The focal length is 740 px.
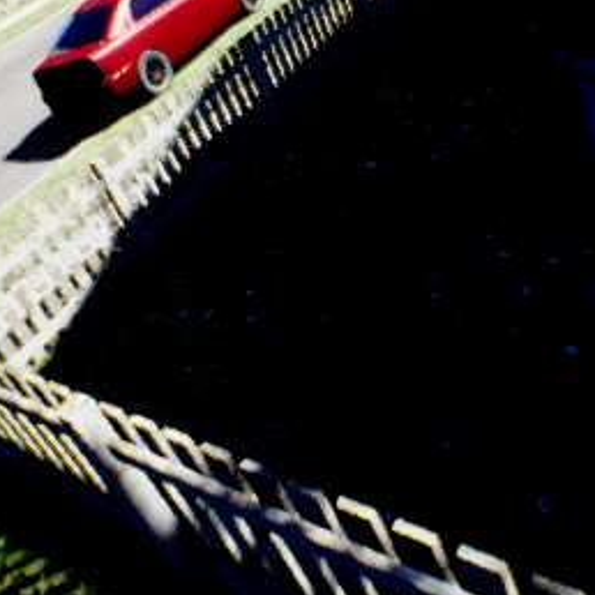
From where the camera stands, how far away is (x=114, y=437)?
3.92 m

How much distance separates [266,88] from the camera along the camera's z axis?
877 centimetres

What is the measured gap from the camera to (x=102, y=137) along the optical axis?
11.0m

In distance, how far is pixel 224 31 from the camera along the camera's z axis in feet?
42.5

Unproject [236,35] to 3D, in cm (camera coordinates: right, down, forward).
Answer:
(-109, -466, 1250)

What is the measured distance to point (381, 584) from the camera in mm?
3147

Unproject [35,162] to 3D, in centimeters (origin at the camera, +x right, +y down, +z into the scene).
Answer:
(-418, -219, 1147)

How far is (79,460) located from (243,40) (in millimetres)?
5469

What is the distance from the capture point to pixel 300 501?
3.03 meters

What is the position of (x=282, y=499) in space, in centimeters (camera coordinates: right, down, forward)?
(-7, 80, 315)

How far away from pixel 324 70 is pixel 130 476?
697 centimetres

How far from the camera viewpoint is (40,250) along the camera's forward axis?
271 inches

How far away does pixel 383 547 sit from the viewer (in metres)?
2.87

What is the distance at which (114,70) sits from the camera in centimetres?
1072

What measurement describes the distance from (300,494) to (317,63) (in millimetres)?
7680
